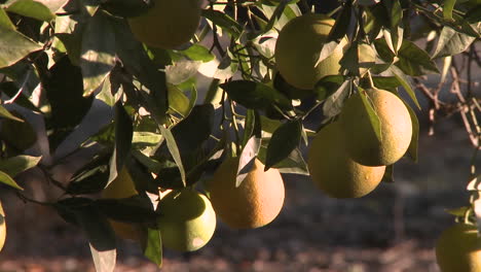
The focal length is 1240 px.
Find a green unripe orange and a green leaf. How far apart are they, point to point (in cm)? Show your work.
Green unripe orange: at (339, 167), depth ~ 123.5 cm
Green leaf: at (142, 70), depth ~ 118.0 cm
Difference across the image ~ 21.4 cm
Depth difference = 123.5 - 118.0 = 5.5 cm
Straight-line distance = sqrt(difference across the image**2 + depth difference**2) = sqrt(21.4**2 + 5.5**2) = 22.1 cm
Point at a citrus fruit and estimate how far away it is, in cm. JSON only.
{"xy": [365, 131], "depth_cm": 113.9}
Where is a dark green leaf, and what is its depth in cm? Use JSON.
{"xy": [97, 52], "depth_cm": 109.3}
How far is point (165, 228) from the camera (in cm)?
133.0
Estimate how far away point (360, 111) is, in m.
1.14
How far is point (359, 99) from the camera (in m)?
1.15
